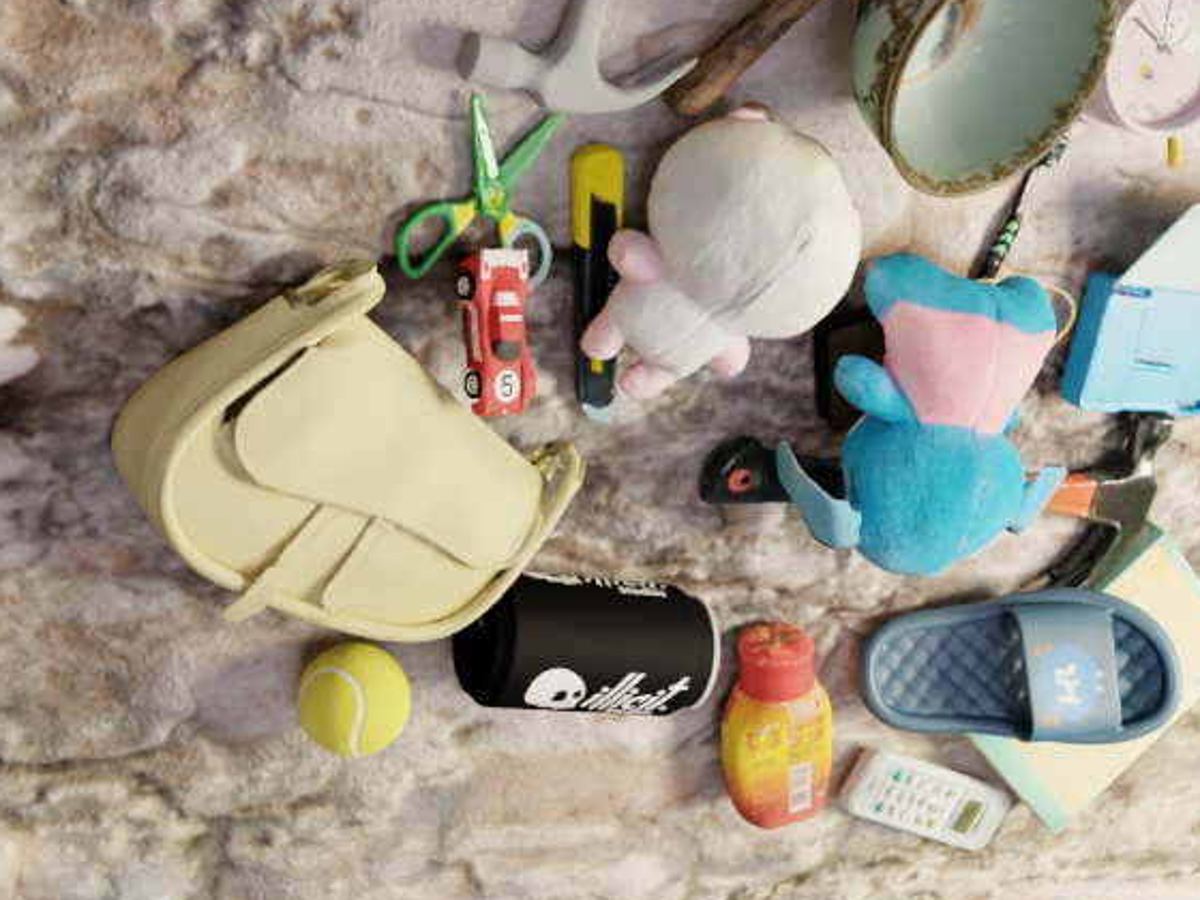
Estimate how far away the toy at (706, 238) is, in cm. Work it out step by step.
Endpoints: (806, 135), (634, 397)
Physical span ~ 17.8 cm
Apparent span = sqrt((806 - 634)**2 + (397 - 135)**2) = 313 px
Focal length ~ 1970 px
Distance from the camera = focal length * physical span / apparent span = 1970 * 17.8 / 313 = 112.0 cm
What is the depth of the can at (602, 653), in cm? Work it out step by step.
Endpoints: (451, 640), (719, 655)
Physical span ~ 16.1 cm
Apparent span = sqrt((719 - 451)**2 + (655 - 640)**2) = 268 px
Distance from the camera = focal length * physical span / apparent span = 1970 * 16.1 / 268 = 118.3 cm
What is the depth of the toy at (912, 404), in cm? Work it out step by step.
Endpoints: (914, 254), (914, 576)
Physical span ~ 19.4 cm
Apparent span = 576 - 254 = 322 px
Distance from the camera = focal length * physical span / apparent span = 1970 * 19.4 / 322 = 118.7 cm
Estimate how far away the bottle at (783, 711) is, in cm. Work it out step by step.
Endpoints: (776, 620), (776, 829)
Physical span ~ 13.6 cm
Apparent span = 829 - 620 = 209 px
Distance from the camera = focal length * physical span / apparent span = 1970 * 13.6 / 209 = 128.2 cm
